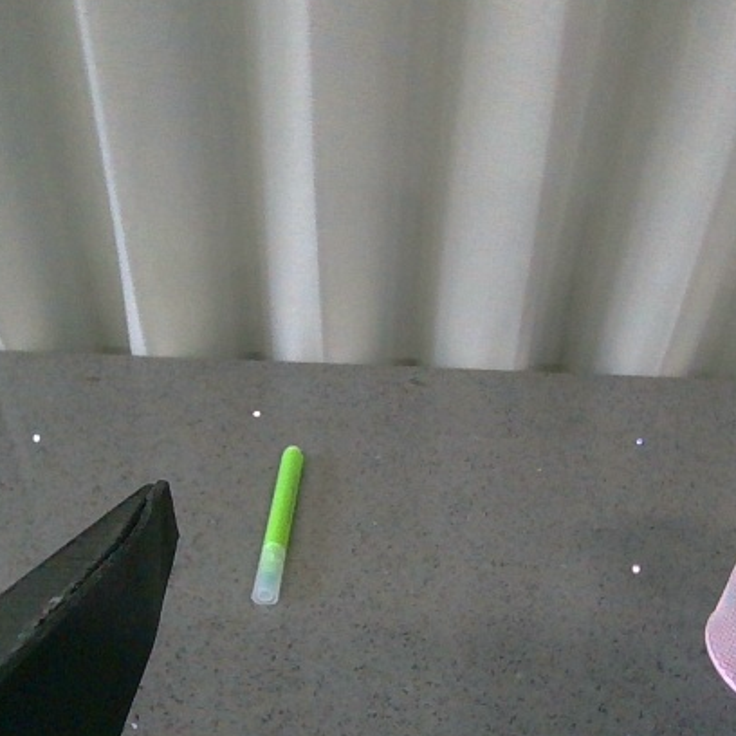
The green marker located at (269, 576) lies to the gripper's left.
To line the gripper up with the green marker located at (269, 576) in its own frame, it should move 8 cm left and 26 cm down.
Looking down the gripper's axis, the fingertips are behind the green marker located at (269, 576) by 23 cm.
